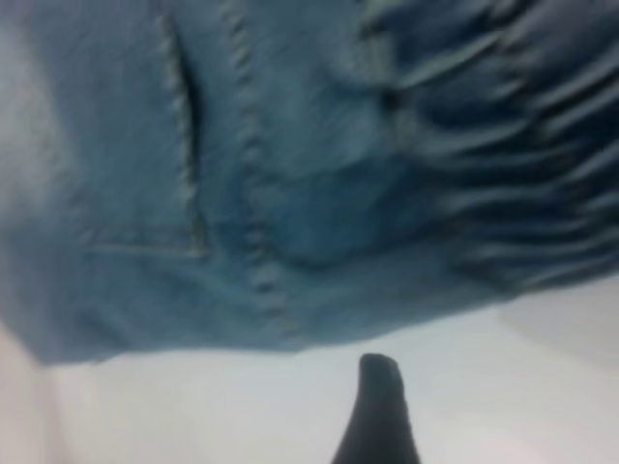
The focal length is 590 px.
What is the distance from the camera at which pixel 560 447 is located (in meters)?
0.175

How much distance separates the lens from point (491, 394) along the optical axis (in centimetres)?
18.7

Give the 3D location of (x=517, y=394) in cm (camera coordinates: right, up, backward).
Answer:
(6.5, -4.8, -18.1)

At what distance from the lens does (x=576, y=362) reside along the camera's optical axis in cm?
16.4

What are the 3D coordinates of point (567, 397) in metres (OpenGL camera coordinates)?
(0.075, -0.046, -0.170)

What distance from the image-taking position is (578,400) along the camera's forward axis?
0.168m

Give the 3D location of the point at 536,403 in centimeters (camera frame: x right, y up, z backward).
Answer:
(6.9, -5.0, -17.7)

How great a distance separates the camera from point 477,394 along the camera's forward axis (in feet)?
0.626

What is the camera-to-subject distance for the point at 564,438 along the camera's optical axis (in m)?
0.174

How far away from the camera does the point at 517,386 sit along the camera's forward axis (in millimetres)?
180

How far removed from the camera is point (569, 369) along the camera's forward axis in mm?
167

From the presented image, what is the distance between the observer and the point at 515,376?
0.588ft
